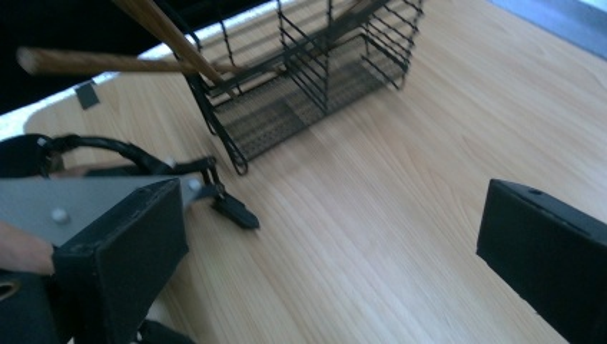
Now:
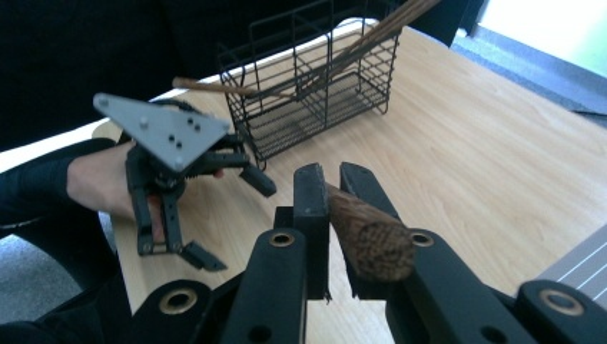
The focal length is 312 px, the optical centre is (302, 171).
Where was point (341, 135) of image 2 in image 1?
[346, 122]
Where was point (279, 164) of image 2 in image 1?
[266, 165]
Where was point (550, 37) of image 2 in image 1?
out of view
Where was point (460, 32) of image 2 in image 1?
out of view
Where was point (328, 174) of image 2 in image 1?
[331, 177]
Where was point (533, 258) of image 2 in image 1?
out of view
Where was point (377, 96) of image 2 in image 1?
[393, 69]
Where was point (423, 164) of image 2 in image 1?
[453, 160]
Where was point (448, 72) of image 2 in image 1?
[479, 29]
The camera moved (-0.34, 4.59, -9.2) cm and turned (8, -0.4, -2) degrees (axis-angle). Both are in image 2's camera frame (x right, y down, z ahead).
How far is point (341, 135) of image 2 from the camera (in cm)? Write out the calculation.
Same point in image 1: (346, 122)
Lens distortion: small
Corrected for the turn = (346, 122) rotated by (-8, 0.4, 2) degrees = (349, 168)
Parallax in y = 168 - 135 = 33 px
Pixels from centre = 168 - 171 = -3 px
Depth = (focal length * move down - pixels from centre * move ahead) / parallax = (312 * 4.59 - (-3) * (-9.2)) / 33 = (1432.08 - 27.6) / 33 = 1404.48 / 33 = 42.6 cm
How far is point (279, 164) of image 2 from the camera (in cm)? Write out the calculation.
Same point in image 1: (266, 165)
Lens distortion: small
Corrected for the turn = (266, 165) rotated by (-8, 0.4, 2) degrees = (267, 207)
Parallax in y = 207 - 164 = 43 px
Pixels from centre = 207 - 171 = 36 px
Depth = (focal length * move down - pixels from centre * move ahead) / parallax = (312 * 4.59 - 36 * (-9.2)) / 43 = (1432.08 - (-331.2)) / 43 = 1763.28 / 43 = 41.0 cm
